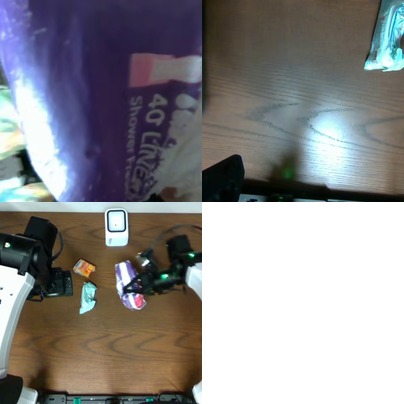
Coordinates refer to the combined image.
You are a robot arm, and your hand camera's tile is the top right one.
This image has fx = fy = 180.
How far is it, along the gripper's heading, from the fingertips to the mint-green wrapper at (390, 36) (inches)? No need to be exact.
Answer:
8 inches
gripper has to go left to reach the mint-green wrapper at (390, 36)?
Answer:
No
